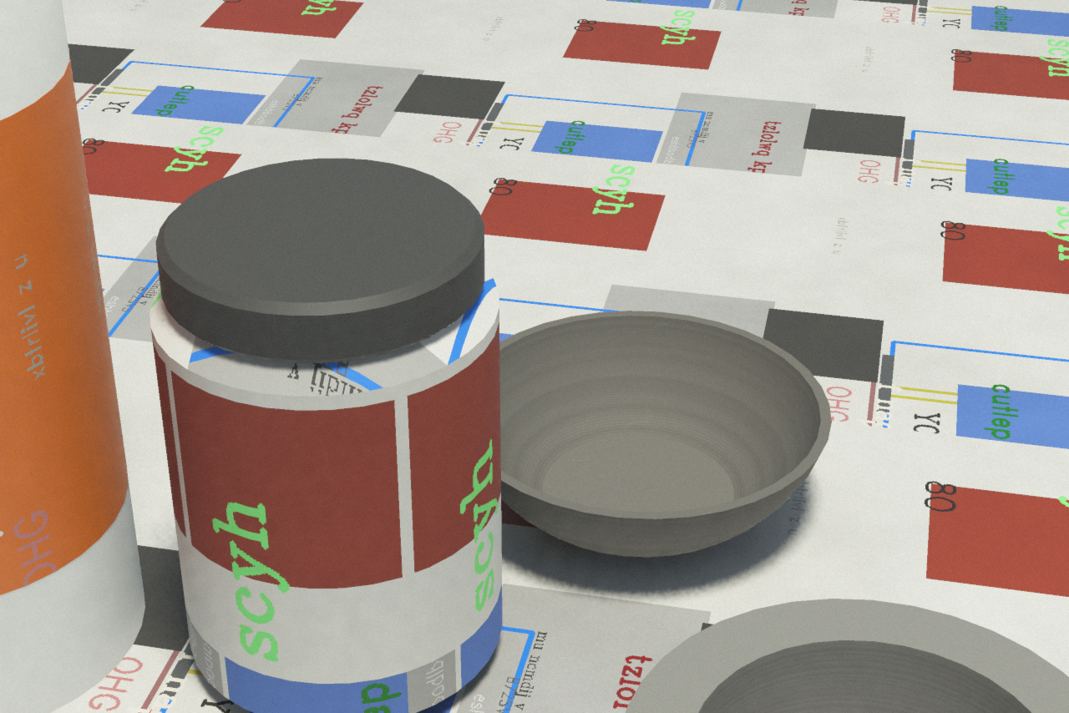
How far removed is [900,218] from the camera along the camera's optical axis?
0.683 metres

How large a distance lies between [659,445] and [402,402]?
163 millimetres

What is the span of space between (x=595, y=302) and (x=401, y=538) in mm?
224

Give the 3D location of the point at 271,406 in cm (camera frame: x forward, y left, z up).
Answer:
(39.7, 5.6, -1.1)

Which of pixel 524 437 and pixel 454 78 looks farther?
pixel 454 78

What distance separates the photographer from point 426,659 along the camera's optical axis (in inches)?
17.43

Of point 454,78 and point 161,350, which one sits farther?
point 454,78

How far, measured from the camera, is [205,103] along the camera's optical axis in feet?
2.525

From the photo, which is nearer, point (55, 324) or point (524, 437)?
point (55, 324)

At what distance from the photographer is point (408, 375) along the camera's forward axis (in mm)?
401

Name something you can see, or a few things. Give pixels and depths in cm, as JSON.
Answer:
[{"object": "jar", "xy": [332, 434], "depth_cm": 40.1}]

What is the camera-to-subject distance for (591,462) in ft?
1.780

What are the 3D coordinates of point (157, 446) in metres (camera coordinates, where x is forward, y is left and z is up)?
(0.557, 0.113, -0.027)

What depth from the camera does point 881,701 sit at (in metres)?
0.416

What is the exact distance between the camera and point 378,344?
0.396 meters

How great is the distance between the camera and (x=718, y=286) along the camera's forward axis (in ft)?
2.098

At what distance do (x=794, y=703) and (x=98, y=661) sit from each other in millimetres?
174

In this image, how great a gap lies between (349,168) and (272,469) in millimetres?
80
